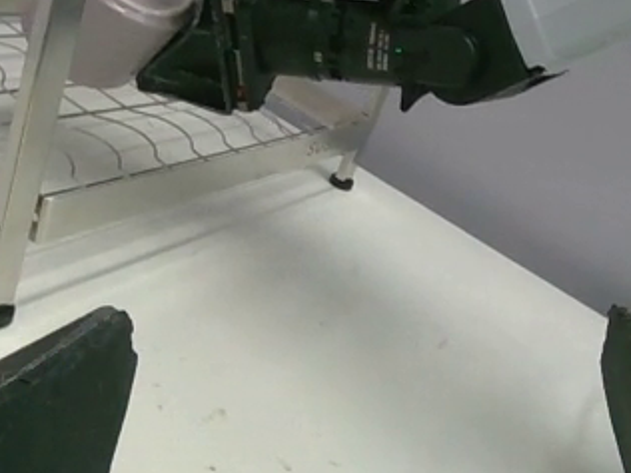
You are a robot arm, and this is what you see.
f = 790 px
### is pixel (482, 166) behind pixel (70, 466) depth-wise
Yes.

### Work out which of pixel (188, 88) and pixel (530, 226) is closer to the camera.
Pixel (188, 88).

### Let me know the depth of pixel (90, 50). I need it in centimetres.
53.2 cm.

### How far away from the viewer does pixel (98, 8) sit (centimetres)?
50.9 cm.

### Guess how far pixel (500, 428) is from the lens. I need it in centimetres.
52.7 cm.

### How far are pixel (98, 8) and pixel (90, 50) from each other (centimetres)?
3.3 cm.

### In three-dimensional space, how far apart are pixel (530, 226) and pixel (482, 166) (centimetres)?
7.8 cm.

